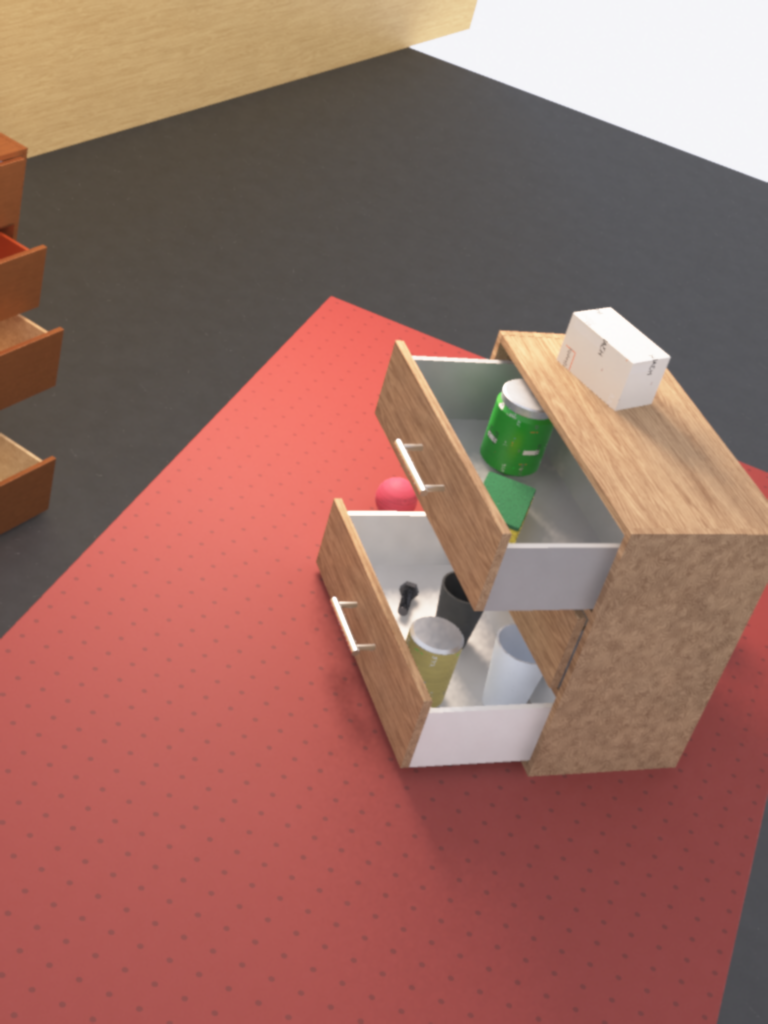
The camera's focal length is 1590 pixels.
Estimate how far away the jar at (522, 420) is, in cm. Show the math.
True span ≈ 11.5 cm
Opposite edges: (504, 473), (532, 392)
Apparent span = √((532 − 504)² + (473 − 392)²) = 86 px
Distance = focal length × true span / apparent span = 1590 × 11.5 / 86 = 212.6 cm
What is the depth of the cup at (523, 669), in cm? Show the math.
True span ≈ 7.0 cm
Opposite edges: (490, 662), (541, 674)
Apparent span = √((541 − 490)² + (674 − 662)²) = 52 px
Distance = focal length × true span / apparent span = 1590 × 7.0 / 52 = 214.0 cm
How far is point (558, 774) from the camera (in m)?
2.117
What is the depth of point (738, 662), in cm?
241.3
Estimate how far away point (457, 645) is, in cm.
208.2
